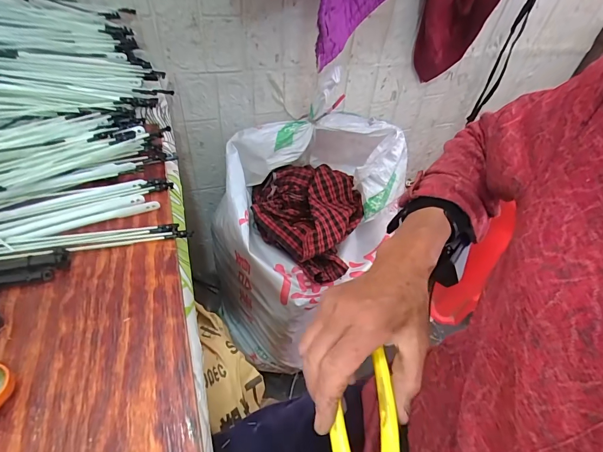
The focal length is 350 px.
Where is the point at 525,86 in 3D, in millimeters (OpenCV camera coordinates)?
(652, -407, 1024)

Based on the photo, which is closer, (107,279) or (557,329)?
(557,329)

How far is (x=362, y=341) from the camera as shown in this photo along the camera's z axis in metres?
0.262

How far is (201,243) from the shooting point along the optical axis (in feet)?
3.479

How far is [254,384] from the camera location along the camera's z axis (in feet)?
2.161

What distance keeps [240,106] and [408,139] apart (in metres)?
0.517

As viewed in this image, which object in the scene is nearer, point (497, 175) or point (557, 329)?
point (557, 329)

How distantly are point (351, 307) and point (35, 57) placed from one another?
0.482m

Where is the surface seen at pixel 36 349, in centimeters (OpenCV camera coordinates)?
(-21.6, 10.1, 28.8)

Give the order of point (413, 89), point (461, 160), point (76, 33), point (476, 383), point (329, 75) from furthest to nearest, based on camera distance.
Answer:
point (413, 89) > point (329, 75) > point (76, 33) > point (461, 160) > point (476, 383)

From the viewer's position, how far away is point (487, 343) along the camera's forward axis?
240mm

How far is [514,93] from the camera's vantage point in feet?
3.357

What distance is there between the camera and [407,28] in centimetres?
79.1

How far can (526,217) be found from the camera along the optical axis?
25.1 centimetres

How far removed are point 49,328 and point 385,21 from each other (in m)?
0.812

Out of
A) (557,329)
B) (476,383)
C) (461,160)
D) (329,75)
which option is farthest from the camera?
(329,75)

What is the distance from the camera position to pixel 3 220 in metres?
0.353

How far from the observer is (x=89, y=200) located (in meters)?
0.388

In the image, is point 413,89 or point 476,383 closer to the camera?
point 476,383

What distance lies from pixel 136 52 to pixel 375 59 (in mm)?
507

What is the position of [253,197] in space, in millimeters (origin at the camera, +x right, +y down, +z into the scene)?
(-108, -64, 797)

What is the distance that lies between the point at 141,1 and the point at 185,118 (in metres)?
0.224

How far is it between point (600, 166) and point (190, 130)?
28.27 inches
